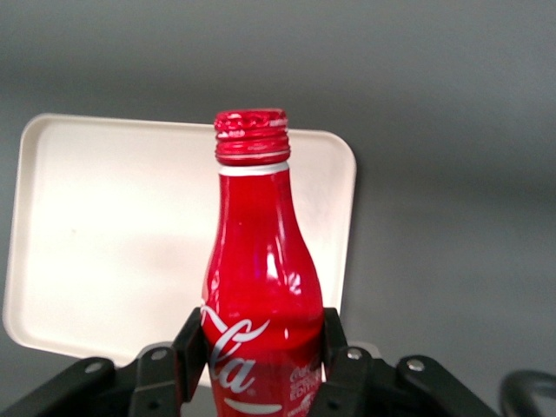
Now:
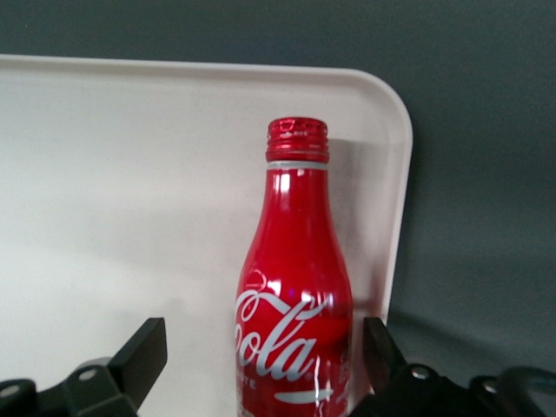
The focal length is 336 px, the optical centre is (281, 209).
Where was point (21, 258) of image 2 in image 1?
[127, 238]
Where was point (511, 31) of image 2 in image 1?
[406, 113]
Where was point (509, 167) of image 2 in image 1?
[406, 183]
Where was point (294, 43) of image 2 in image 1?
[294, 114]
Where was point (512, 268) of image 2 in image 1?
[408, 235]
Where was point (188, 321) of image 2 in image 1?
hidden
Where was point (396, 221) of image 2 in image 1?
[349, 212]
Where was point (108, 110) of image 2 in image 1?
[184, 149]
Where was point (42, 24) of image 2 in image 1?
[140, 96]
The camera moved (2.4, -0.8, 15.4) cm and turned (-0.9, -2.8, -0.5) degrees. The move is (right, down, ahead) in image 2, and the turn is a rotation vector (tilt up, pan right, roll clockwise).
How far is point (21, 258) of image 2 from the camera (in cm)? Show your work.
In image 1: (127, 238)
Lens distortion: small
Without the rotation = (127, 238) rotated by (0.9, 2.8, 0.5) degrees = (146, 231)
Shift in x = 146 − 21 = 125 px
Pixels from centre = 146 − 281 = -135 px
Depth = (focal length × move right − pixels from centre × move ahead) ÷ shift = (336 × 2.4 − (-135) × 15.4) ÷ 125 = (806.4 − (-2079)) ÷ 125 = 2885.4 ÷ 125 = 23.1 cm
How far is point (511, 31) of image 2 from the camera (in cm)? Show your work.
In image 1: (406, 113)
Lens distortion: small
Without the rotation = (406, 113) rotated by (0.9, 2.8, 0.5) degrees = (427, 106)
Shift in x = 427 − 511 = -84 px
Pixels from centre = 427 − 281 = 146 px
Depth = (focal length × move right − pixels from centre × move ahead) ÷ shift = (336 × 2.4 − 146 × 15.4) ÷ (-84) = (806.4 − 2248.4) ÷ (-84) = -1442 ÷ (-84) = 17.2 cm
